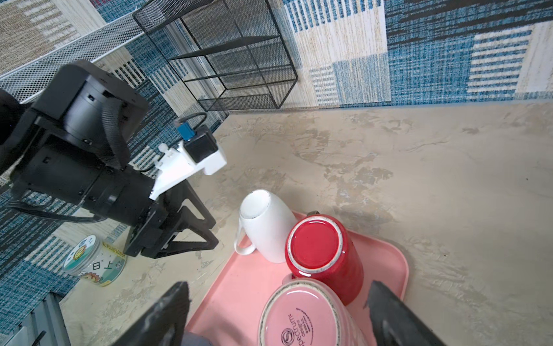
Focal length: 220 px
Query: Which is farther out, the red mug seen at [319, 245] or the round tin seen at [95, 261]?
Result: The round tin
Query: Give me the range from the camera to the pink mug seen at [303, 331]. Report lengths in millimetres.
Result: 193 millimetres
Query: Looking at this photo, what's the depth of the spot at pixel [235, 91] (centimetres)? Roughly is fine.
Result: 78 centimetres
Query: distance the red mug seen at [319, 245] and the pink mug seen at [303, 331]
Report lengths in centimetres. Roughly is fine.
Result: 9 centimetres
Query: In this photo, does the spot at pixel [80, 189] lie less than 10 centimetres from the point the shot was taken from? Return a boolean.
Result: False
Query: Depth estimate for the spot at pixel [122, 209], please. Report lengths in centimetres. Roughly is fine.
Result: 24 centimetres
